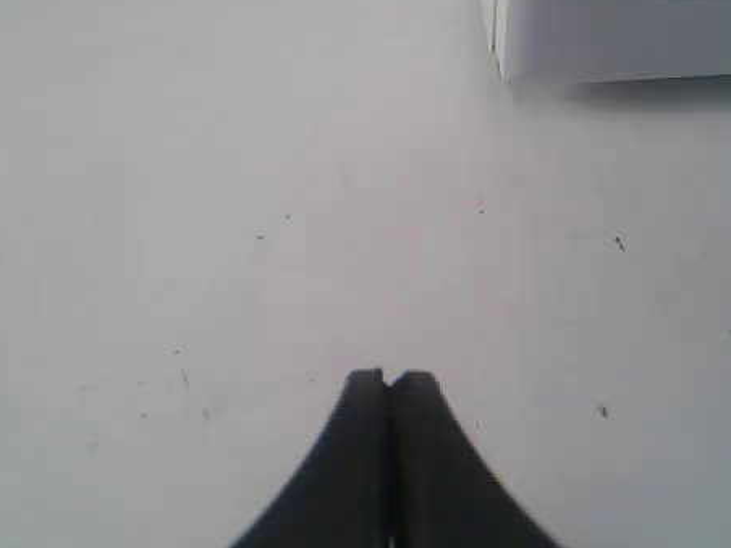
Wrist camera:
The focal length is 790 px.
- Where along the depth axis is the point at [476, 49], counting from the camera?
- 15.1 inches.
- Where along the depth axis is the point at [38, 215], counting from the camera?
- 12.7 inches.
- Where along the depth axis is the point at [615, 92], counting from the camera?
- 13.9 inches.
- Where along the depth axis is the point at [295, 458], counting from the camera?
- 9.5 inches.
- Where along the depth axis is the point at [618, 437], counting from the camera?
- 9.5 inches.
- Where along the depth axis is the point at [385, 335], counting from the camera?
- 10.7 inches.
